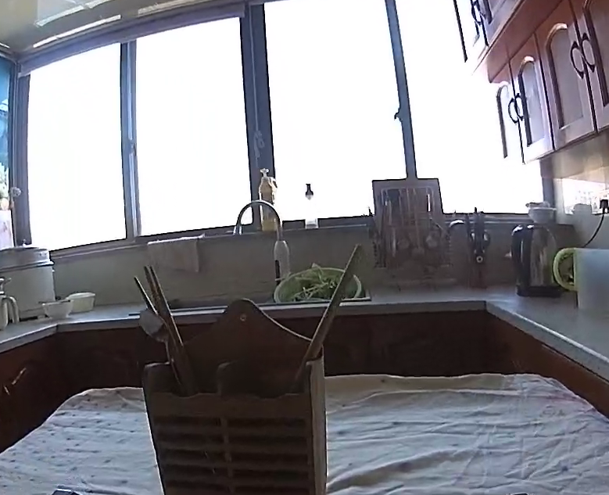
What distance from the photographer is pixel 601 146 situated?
4.041ft

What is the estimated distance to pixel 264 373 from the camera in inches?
16.53

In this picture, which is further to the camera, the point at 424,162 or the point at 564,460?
the point at 424,162

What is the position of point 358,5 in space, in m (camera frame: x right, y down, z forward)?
(0.267, -1.216, 2.173)

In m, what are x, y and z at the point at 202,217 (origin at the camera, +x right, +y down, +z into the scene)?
(-0.477, -0.152, 2.242)

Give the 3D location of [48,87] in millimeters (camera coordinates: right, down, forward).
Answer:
(-1394, -974, 2335)

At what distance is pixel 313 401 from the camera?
0.36 m

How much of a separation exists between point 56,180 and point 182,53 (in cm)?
92.6

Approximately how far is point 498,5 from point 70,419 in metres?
1.64

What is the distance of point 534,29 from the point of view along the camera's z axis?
134.3 centimetres

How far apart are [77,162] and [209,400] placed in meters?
2.31

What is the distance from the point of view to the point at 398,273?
177.3cm

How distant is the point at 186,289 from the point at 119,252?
388 millimetres

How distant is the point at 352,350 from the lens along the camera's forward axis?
55.31 inches

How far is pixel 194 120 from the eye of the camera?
226.1 cm

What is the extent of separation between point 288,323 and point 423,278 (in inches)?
23.81

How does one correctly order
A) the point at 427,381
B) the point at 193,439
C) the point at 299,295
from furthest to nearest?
the point at 299,295 → the point at 427,381 → the point at 193,439

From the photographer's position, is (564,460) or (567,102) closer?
(564,460)

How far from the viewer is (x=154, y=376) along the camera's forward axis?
389mm

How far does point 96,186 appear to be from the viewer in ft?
7.54

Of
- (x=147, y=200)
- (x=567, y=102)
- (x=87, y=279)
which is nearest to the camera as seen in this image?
(x=567, y=102)

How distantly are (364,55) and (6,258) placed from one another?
5.968 ft

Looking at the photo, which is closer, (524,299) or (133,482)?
(133,482)
